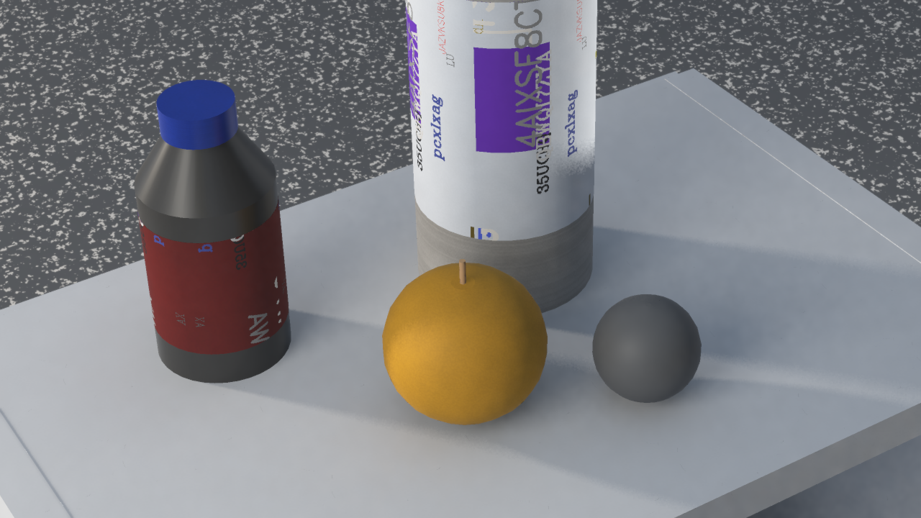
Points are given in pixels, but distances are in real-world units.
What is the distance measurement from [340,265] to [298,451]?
0.122 m

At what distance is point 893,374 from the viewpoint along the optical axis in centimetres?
80.7

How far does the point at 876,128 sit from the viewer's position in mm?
2103

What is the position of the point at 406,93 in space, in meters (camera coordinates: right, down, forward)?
(-0.059, -0.180, 2.183)

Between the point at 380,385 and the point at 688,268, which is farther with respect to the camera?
the point at 688,268

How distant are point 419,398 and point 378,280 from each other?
0.375 ft

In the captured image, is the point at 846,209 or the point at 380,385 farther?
the point at 846,209

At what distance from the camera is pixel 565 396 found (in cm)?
80.1

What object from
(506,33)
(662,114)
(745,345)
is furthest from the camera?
(662,114)

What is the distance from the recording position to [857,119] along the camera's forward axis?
6.948 ft

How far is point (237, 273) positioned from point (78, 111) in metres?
1.433

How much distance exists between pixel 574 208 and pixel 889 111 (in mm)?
1373

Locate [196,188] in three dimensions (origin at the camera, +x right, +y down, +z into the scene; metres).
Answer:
(-0.101, -0.027, 0.764)

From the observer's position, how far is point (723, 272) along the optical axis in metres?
0.866

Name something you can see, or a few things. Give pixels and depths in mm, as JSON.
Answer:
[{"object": "bottle", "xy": [212, 240], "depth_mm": 772}]

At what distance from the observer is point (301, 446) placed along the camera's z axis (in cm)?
78.0

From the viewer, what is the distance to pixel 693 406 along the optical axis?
0.794m

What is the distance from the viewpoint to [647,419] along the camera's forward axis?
0.788 m
